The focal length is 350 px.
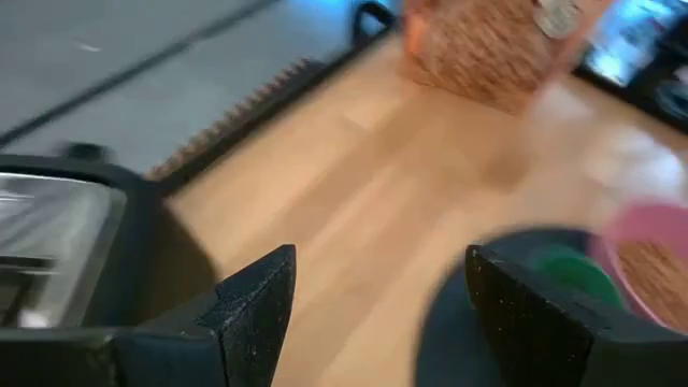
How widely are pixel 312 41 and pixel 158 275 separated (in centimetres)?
189.5

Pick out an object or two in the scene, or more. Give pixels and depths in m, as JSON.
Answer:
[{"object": "black toaster", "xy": [65, 247], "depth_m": 0.164}]

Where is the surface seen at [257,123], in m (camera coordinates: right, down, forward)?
(-0.112, -0.093, 0.433)

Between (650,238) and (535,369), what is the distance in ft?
1.395

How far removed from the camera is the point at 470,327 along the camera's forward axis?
0.337 m

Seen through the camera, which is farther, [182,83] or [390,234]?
[182,83]

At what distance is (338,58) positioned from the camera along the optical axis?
49.8 cm

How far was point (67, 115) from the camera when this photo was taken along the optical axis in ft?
4.831

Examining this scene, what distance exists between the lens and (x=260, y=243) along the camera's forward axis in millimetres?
364

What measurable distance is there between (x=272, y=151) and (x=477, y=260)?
1.178ft

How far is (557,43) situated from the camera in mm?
422

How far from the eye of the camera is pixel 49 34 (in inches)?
67.28

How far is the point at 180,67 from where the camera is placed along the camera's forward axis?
1.680 metres

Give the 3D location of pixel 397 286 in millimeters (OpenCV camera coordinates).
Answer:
(51, 91, 355)

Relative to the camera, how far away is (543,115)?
1.667 feet

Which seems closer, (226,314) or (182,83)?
(226,314)

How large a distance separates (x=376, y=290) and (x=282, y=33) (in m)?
1.847

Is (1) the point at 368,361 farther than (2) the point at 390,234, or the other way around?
(2) the point at 390,234
